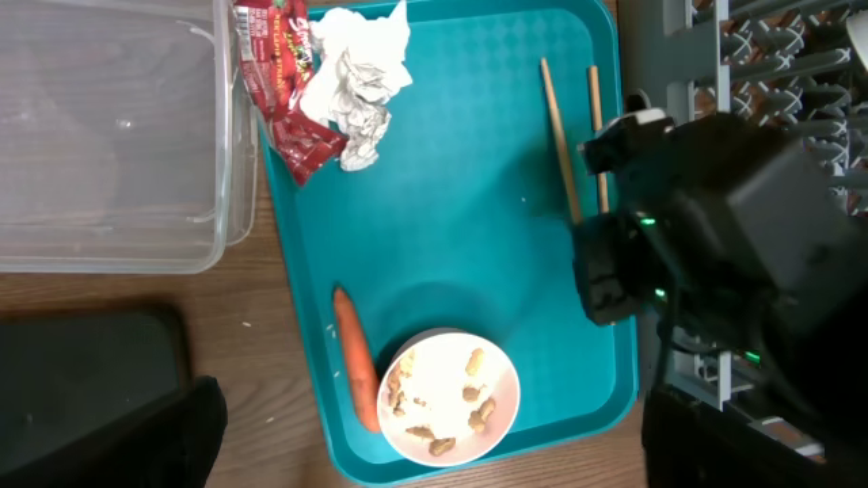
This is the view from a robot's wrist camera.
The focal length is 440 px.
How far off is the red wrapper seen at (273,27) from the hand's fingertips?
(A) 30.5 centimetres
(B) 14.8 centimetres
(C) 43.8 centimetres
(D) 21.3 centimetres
A
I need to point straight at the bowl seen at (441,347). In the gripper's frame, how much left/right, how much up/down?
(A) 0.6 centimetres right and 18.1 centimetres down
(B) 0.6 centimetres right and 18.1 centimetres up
A
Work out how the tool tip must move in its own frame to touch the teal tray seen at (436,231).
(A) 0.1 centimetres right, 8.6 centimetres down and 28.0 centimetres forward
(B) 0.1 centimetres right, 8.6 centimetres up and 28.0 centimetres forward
A
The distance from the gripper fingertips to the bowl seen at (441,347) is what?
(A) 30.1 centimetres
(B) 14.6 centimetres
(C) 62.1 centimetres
A
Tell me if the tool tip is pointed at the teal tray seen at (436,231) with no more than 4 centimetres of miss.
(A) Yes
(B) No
B
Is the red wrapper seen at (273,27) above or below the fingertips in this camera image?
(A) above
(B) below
A
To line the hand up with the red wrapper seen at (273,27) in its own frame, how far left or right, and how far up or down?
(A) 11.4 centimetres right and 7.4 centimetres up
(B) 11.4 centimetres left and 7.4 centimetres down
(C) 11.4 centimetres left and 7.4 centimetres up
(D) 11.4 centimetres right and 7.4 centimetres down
C
